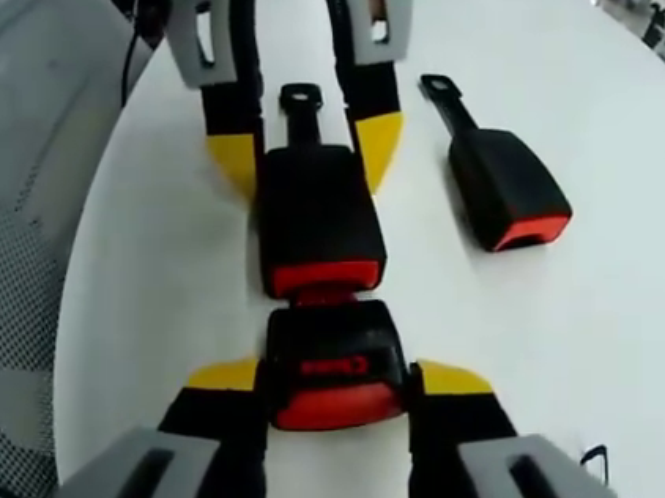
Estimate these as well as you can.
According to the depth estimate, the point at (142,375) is 12.3 cm from the camera.
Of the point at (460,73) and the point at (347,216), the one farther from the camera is the point at (460,73).
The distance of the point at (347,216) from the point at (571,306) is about 13.2 cm.
